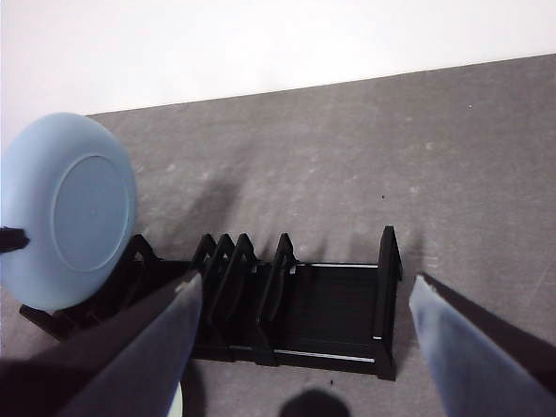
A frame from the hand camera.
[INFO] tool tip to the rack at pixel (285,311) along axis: 26.8 centimetres
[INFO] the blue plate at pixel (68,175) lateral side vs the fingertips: left
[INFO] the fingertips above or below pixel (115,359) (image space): above
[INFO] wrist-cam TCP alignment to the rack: left: 2.4 centimetres, down: 20.6 centimetres
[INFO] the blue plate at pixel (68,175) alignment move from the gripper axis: left: 21.5 centimetres, down: 4.6 centimetres
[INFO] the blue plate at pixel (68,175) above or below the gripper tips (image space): above
